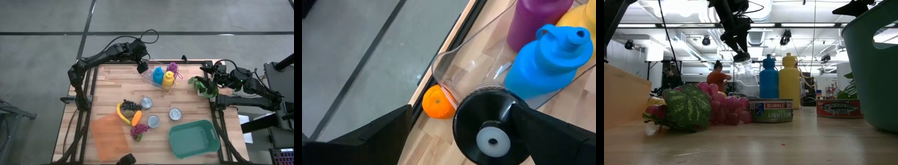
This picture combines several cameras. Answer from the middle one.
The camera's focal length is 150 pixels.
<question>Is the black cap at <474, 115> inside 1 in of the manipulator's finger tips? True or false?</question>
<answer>true</answer>
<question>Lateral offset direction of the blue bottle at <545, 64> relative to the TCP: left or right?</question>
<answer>right</answer>
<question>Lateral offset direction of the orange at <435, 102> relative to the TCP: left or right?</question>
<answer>left</answer>
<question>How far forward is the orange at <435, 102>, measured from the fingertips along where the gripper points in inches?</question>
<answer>7 in</answer>
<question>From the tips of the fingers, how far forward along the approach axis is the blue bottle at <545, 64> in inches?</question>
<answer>2 in</answer>
